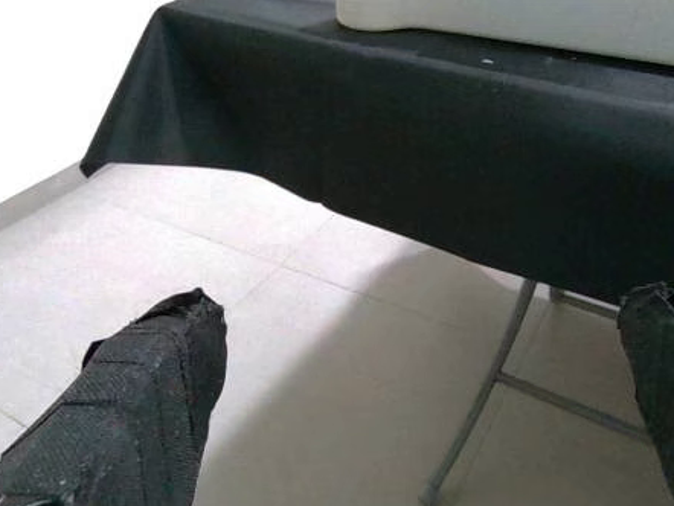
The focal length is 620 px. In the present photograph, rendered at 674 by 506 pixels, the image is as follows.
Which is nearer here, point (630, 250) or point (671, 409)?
point (671, 409)

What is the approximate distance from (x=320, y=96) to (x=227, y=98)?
81mm

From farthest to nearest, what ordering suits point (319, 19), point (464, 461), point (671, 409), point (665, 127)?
1. point (464, 461)
2. point (319, 19)
3. point (665, 127)
4. point (671, 409)

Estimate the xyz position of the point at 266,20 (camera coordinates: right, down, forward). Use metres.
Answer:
(-0.045, -0.151, 0.405)

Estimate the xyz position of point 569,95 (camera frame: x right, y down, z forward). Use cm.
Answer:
(11.5, -7.7, 29.9)

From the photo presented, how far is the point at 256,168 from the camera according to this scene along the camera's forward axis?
1.447ft

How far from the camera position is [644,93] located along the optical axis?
11.39 inches

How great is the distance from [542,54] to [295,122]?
15.8cm

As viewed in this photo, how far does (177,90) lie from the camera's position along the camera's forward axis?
1.495 feet

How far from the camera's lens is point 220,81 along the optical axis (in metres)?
0.43

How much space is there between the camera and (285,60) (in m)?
0.39

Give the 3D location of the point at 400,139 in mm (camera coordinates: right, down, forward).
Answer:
(37, -65, 358)

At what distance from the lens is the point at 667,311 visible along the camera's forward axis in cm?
8.6

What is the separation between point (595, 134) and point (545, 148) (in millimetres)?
25

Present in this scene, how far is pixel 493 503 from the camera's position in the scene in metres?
0.88

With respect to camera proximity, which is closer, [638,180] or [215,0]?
[638,180]

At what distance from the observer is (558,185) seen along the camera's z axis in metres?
0.31

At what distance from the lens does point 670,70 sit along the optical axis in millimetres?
310

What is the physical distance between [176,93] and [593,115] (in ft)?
0.97

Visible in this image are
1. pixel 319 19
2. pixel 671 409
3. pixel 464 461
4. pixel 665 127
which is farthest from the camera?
pixel 464 461

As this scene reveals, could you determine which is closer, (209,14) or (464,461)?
(209,14)

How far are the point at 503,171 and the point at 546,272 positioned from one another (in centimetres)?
5.8
